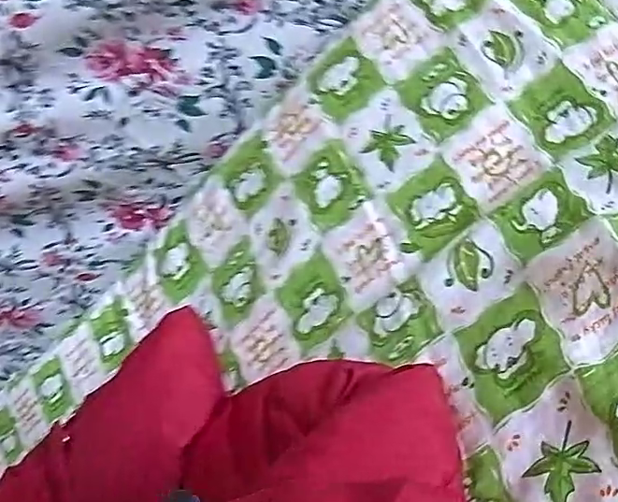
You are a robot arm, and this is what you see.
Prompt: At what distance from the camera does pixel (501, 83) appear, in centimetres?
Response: About 26.5 centimetres.

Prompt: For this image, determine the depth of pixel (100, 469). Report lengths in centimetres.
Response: 28.9 centimetres or so.

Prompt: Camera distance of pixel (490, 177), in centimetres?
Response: It's about 26.1 centimetres away.

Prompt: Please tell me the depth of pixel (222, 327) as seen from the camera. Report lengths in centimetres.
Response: It's 33.9 centimetres away.

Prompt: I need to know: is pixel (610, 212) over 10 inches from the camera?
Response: no

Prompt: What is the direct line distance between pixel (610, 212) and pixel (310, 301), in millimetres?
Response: I get 160 millimetres.

